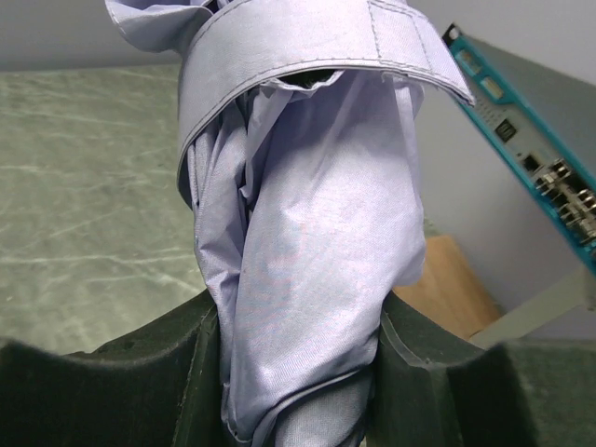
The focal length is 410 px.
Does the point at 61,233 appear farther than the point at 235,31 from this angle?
Yes

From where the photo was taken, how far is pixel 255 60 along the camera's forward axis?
0.314 ft

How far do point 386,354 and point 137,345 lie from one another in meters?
0.045

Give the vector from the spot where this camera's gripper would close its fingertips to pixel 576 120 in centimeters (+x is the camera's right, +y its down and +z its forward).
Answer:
(24.5, -10.9, 19.2)

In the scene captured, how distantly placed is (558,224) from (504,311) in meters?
0.381

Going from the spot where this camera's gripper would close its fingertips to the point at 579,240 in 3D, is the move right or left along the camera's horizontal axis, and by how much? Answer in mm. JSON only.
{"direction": "right", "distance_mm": 197}

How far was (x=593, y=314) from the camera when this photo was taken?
53.4 centimetres

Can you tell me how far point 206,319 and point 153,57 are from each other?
75.6cm

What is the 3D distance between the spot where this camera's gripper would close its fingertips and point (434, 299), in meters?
0.477

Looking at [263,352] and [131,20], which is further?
[131,20]

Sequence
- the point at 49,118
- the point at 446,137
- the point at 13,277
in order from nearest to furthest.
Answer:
the point at 13,277 < the point at 49,118 < the point at 446,137

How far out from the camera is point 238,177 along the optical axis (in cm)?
10.2

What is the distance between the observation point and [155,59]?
735mm

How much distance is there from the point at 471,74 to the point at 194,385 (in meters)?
0.359

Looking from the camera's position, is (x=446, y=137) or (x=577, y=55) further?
(x=446, y=137)

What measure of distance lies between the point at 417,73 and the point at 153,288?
0.440 m

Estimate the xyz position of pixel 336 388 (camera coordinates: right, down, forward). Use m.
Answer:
(0.008, 0.036, 0.086)

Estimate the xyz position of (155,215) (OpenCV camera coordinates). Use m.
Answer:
(-0.183, -0.010, 0.534)

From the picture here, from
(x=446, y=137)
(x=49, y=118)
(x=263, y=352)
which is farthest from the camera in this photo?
(x=446, y=137)

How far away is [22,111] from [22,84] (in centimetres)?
5.9

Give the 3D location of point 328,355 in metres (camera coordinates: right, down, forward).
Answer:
(0.006, 0.027, 0.083)

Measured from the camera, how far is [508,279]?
24.20 inches

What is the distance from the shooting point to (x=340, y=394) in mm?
87

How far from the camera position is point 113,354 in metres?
0.068

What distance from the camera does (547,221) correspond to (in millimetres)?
555

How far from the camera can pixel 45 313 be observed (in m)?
0.424

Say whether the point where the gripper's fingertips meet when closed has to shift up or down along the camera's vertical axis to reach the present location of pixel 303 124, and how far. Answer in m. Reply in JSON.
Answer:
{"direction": "up", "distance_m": 0.042}
